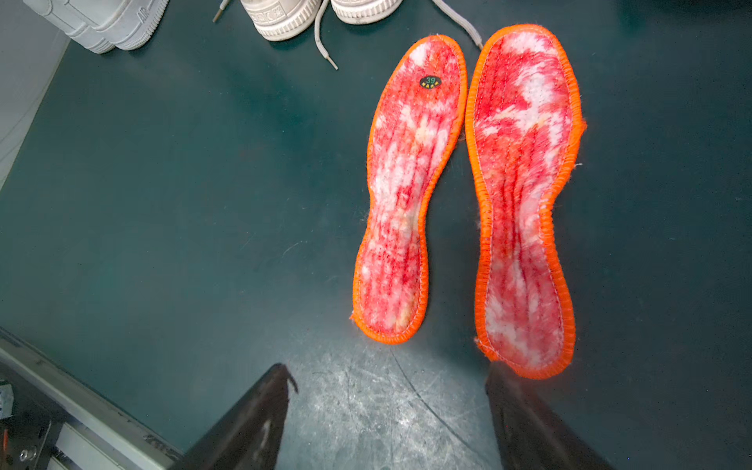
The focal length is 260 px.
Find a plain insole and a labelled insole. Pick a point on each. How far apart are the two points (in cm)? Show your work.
Plain insole: pixel (525, 203), depth ~ 17.5 cm
Labelled insole: pixel (397, 195), depth ~ 20.3 cm
Gap across the image ~ 8.3 cm
Depth gap = 20.3 - 17.5 = 2.8 cm
Straight-line distance = sqrt(gap across the image**2 + depth gap**2) = sqrt(8.3**2 + 2.8**2) = 8.8 cm
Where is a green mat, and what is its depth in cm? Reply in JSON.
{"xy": [183, 203], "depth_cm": 29.4}
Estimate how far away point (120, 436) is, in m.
0.244
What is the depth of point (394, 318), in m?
0.190
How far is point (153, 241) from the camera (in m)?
0.295
